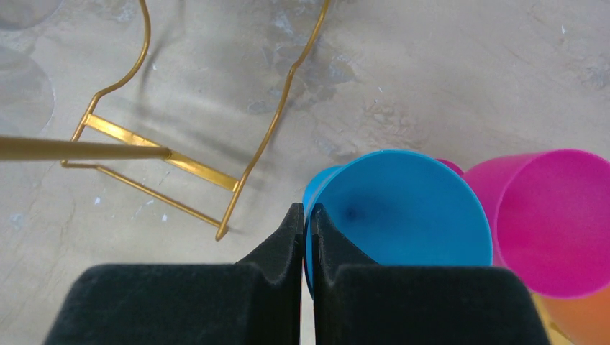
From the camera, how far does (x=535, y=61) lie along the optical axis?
0.332 meters

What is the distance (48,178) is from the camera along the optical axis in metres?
0.318

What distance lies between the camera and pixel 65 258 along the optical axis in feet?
1.059

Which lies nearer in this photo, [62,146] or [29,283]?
[62,146]

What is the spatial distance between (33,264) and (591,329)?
48.4 centimetres

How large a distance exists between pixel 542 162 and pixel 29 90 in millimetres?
449

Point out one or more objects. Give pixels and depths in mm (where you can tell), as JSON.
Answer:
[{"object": "blue wine glass", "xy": [403, 208]}, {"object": "pink cup", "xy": [560, 223], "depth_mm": 213}]

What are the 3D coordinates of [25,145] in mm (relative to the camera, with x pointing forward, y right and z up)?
(126, -116, 13)

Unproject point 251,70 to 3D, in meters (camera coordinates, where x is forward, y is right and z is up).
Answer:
(0.320, -0.061, 0.110)

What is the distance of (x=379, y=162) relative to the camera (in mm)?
143

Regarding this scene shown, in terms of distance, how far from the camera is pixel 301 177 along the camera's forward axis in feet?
1.076

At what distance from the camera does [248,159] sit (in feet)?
1.066

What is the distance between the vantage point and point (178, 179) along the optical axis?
1.060 ft

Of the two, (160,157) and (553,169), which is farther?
(160,157)

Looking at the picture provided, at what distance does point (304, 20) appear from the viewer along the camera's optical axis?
32.0 cm

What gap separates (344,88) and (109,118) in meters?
0.244

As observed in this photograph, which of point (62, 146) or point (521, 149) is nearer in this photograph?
point (62, 146)

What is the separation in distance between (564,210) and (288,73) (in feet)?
0.849
